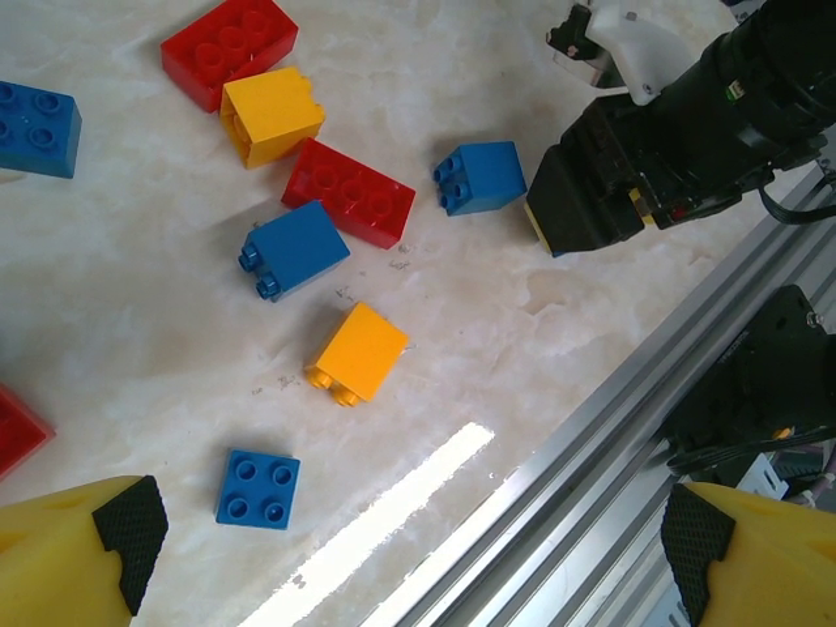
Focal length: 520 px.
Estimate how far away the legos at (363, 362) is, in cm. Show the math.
True size ≈ 3.2 cm
Edge pixels: (332, 338), (384, 379)
Size in pixels = √((384 − 332)² + (379 − 338)²) = 66 px
Depth = focal length × true size ÷ size in pixels = 520 × 3.2 ÷ 66 = 25.2 cm
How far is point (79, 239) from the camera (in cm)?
23.4
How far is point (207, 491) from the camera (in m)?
0.24
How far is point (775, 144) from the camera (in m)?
0.21
